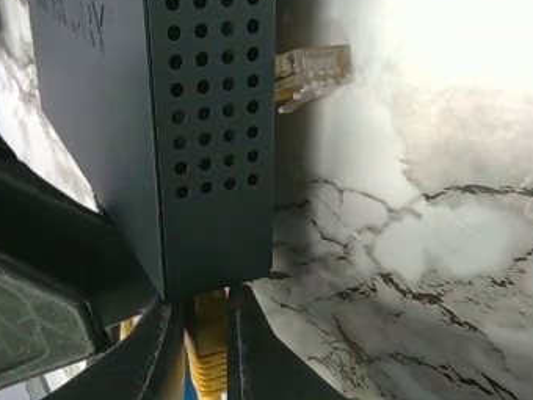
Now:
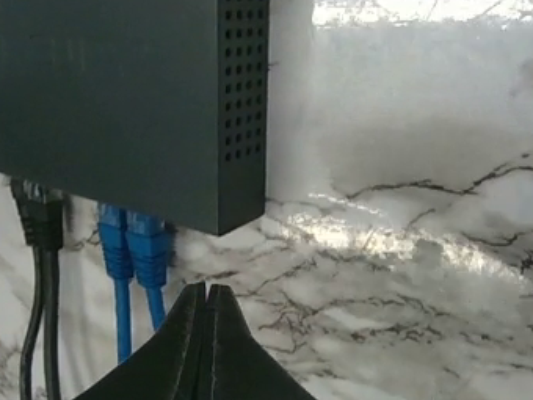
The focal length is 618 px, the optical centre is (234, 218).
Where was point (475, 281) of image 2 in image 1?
out of view
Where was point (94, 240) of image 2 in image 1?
hidden
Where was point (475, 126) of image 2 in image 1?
out of view
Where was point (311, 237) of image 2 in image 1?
[374, 248]
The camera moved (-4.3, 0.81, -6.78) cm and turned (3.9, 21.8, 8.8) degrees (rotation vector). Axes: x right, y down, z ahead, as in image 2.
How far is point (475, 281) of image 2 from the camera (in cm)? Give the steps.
Same point in image 1: out of view, so can't triangulate
Estimated depth ≈ 16.6 cm
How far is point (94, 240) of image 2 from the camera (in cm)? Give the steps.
Same point in image 1: hidden, so can't triangulate
Estimated depth ≈ 26.3 cm
